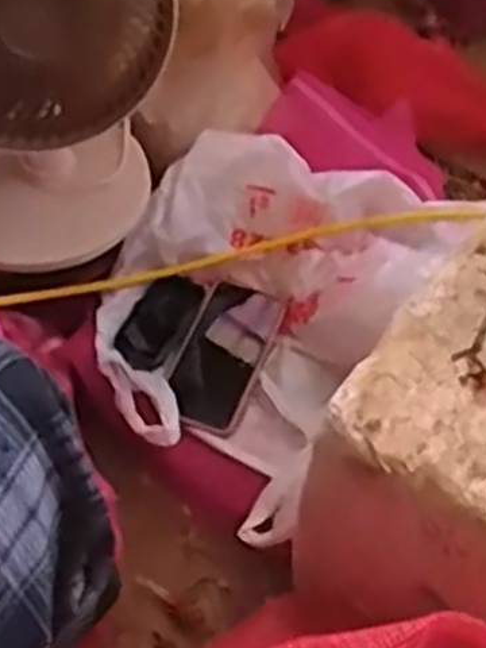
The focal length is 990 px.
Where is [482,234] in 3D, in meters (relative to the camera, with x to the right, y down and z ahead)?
(0.175, -0.066, 0.719)

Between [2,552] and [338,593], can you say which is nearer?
[2,552]

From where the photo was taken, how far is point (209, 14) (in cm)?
100.2

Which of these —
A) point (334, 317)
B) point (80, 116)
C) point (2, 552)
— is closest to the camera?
point (2, 552)

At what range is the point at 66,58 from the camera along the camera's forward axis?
31.85 inches

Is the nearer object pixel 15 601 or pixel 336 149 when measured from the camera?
pixel 15 601

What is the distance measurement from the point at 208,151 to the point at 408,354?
17.04 inches

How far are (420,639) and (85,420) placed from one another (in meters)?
0.464

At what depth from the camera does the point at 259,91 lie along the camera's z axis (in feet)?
3.434

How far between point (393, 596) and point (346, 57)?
663 millimetres

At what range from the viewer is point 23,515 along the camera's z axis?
0.475 m

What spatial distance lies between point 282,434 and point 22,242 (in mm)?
314

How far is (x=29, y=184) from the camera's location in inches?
38.66

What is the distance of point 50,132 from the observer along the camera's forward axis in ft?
2.780

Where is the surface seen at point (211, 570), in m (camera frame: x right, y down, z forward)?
(-0.028, 0.220, 0.884)

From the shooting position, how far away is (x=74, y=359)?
3.086 ft

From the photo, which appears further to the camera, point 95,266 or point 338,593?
point 95,266

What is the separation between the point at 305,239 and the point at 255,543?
0.322 meters

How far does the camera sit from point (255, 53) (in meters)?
1.026

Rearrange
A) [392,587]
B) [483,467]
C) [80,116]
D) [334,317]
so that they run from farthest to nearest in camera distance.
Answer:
[334,317] → [80,116] → [392,587] → [483,467]

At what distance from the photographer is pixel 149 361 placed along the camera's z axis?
94.9cm

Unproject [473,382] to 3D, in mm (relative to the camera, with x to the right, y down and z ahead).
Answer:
(149, 38, 636)

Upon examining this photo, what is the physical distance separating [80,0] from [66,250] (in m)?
0.259
